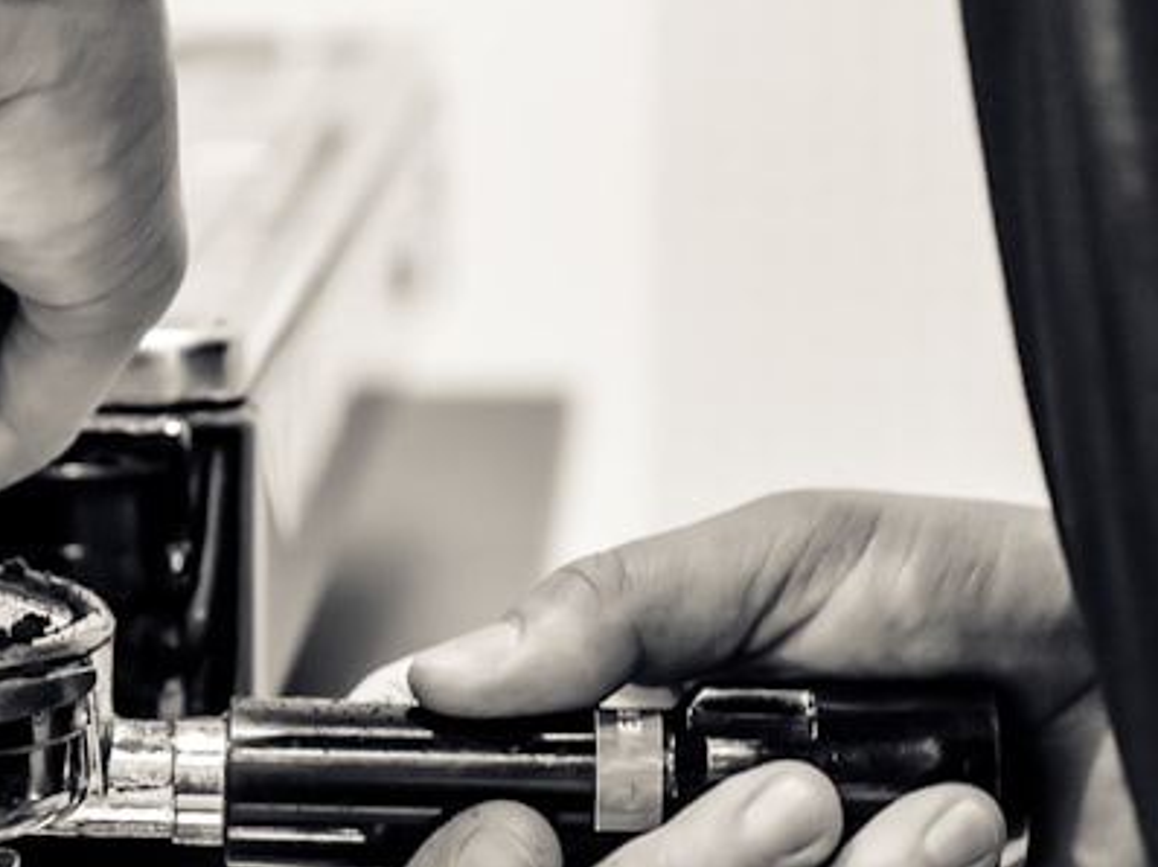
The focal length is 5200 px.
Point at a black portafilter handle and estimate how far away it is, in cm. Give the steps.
Position in the image: (589, 763)
Opposite edges: (222, 786), (1002, 740)
Size in pixels = √((1002 - 222)² + (786 - 740)²) = 781 px
Actual size ≈ 11.8 cm
Depth = focal length · actual size / size in pixels = 5200 · 11.8 / 781 = 78.6 cm
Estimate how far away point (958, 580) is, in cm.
90.8
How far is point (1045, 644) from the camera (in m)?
0.902
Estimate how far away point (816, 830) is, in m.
0.785
